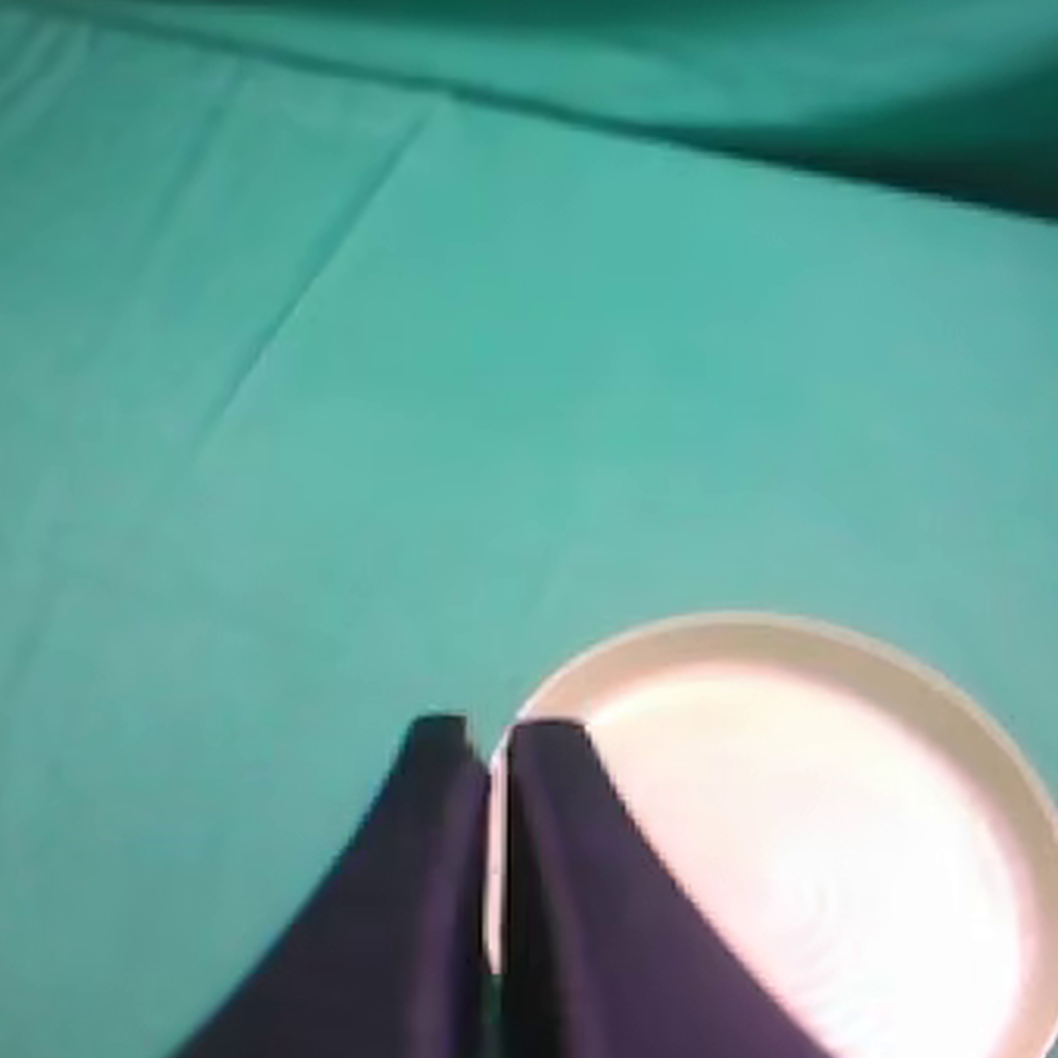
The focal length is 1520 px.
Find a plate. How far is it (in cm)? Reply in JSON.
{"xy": [835, 863], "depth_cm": 50.5}
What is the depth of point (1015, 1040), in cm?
45.6
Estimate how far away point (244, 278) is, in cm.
74.6
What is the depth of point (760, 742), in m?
0.540
